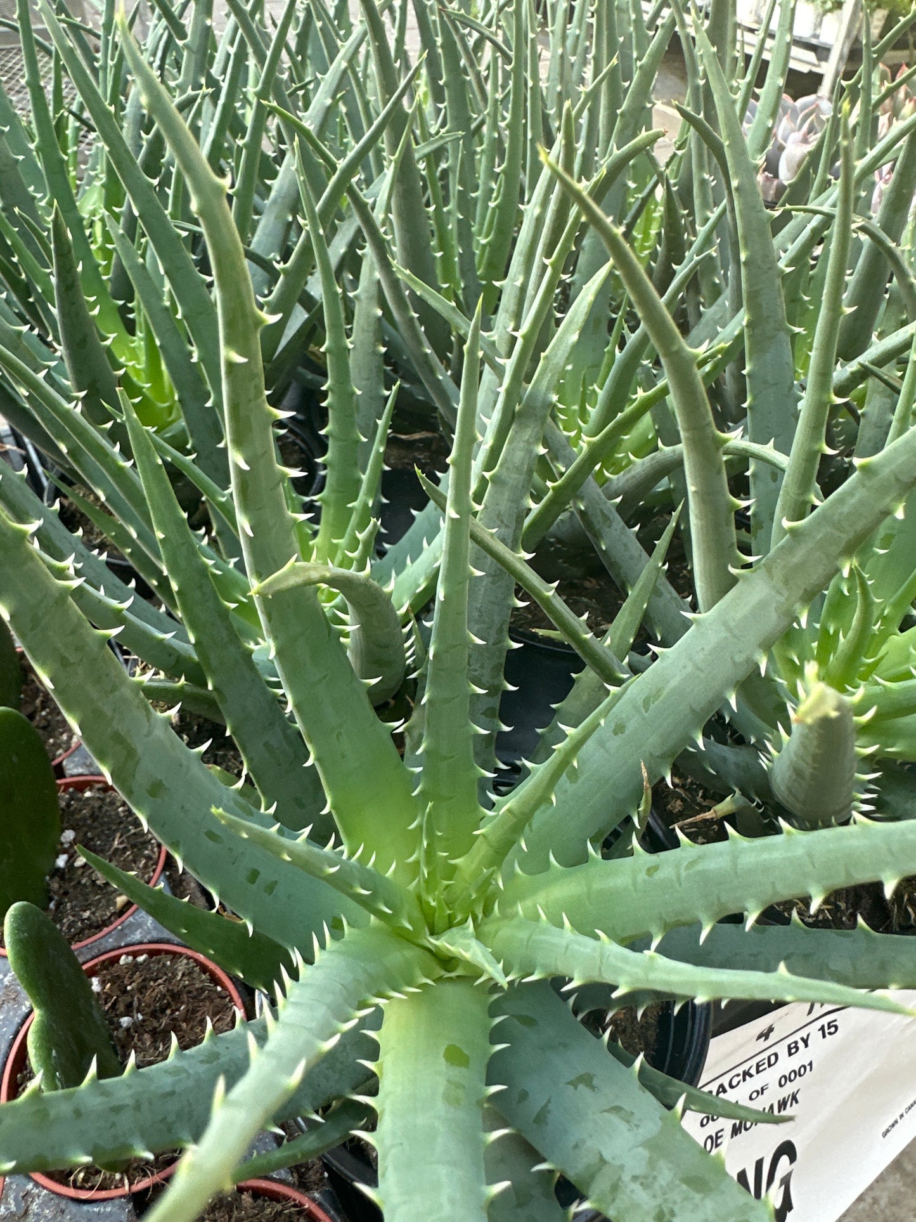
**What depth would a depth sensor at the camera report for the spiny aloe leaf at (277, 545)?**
about 0.392 m

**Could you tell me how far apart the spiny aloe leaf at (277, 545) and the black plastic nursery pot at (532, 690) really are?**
about 0.285 m

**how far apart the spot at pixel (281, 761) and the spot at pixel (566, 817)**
about 0.100 m

